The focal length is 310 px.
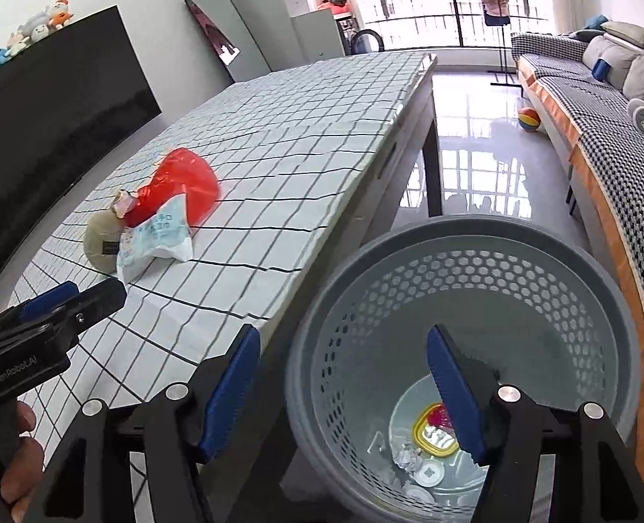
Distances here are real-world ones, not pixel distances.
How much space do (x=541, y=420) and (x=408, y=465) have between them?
351 mm

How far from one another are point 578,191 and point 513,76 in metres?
2.566

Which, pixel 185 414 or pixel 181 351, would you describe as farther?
pixel 181 351

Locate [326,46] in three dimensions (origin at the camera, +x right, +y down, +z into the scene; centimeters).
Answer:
(0.4, -164.5, 195.5)

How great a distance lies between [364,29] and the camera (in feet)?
8.774

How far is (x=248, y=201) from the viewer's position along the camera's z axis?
338 millimetres

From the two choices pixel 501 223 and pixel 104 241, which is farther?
pixel 104 241

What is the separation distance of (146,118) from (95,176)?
457 millimetres

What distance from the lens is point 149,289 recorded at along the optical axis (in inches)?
11.14

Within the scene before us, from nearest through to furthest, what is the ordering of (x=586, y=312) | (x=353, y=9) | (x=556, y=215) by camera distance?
(x=586, y=312)
(x=556, y=215)
(x=353, y=9)

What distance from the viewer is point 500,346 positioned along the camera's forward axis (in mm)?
316

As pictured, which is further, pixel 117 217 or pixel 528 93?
pixel 528 93

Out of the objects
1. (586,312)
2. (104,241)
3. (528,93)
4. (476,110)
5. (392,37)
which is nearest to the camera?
(586,312)

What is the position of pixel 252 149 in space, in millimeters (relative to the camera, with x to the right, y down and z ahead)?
(-111, -174, 454)

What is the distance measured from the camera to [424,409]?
1.250 feet

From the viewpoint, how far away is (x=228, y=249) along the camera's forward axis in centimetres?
28.7

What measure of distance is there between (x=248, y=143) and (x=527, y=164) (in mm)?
1627

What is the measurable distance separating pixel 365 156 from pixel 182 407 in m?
0.321

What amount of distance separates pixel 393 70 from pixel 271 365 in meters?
0.683

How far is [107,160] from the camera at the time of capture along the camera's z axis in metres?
1.359

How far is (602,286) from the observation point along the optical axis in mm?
165

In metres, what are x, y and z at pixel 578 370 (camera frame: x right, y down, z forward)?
(0.229, 0.100, 0.194)

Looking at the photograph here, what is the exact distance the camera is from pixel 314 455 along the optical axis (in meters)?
0.161
